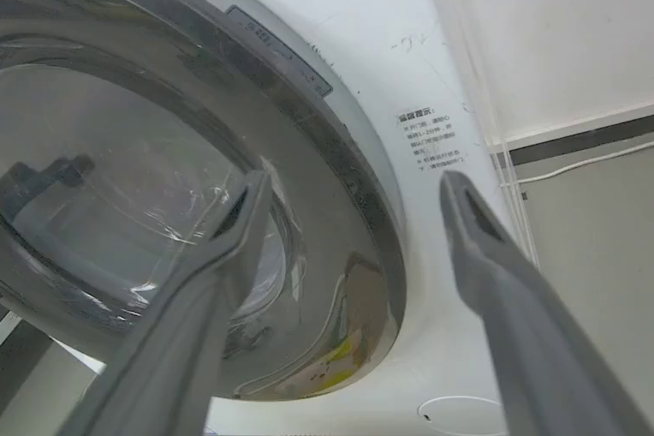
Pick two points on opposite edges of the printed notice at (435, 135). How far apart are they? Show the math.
Real size ≈ 2.9 cm
Edge pixels: (410, 145), (454, 129)
Apparent size = √((454 - 410)² + (145 - 129)²) = 47 px
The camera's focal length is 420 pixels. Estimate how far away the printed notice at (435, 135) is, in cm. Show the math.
Depth = focal length · real size / apparent size = 420 · 2.9 / 47 = 25.9 cm
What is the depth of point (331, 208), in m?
0.253
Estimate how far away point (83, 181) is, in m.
0.407
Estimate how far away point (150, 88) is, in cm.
24.0
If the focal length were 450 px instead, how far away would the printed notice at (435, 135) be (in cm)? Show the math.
Depth = focal length · real size / apparent size = 450 · 2.9 / 47 = 27.8 cm
